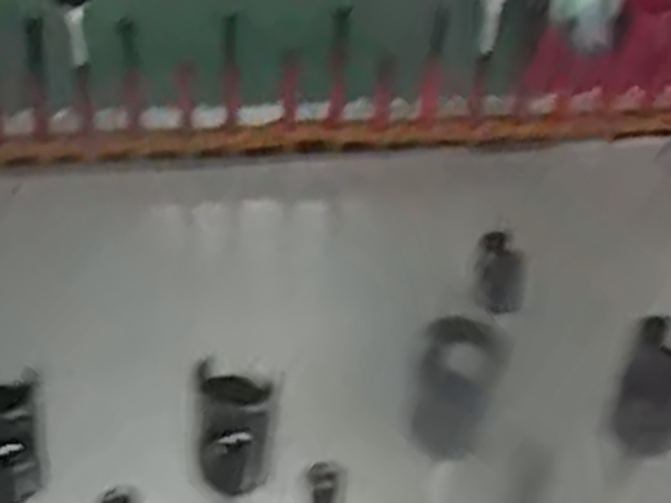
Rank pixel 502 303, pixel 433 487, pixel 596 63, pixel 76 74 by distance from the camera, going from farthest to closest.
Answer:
pixel 596 63
pixel 76 74
pixel 502 303
pixel 433 487

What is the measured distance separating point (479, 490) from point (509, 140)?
67.5 centimetres

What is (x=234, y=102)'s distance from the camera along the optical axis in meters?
1.21

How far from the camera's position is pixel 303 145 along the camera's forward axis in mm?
1242

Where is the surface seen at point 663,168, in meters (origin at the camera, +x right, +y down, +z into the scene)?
(0.342, -0.087, 1.189)

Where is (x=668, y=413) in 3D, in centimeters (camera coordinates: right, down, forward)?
(17.5, 8.5, 60.4)

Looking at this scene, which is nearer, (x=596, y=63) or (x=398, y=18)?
(x=398, y=18)

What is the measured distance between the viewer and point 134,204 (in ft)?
3.90

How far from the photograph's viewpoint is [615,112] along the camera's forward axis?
1.27m

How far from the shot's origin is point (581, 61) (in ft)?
5.34

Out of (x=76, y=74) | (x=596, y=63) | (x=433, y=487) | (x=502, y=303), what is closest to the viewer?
(x=433, y=487)

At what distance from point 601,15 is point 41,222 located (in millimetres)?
867

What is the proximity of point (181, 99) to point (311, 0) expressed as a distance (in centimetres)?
17.5

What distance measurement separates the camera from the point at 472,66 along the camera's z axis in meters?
1.22

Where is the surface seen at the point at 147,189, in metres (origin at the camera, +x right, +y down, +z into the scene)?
(-0.200, -0.066, 1.189)

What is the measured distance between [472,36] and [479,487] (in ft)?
2.19

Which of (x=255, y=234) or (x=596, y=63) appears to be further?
(x=596, y=63)

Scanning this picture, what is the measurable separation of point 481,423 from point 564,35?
1.11 meters

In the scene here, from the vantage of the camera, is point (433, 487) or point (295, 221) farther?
point (295, 221)

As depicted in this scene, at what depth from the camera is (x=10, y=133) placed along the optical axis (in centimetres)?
115.8

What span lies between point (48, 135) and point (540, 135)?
53.5 centimetres

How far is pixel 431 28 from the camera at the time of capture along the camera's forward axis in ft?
3.94

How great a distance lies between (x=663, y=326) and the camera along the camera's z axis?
0.60 metres
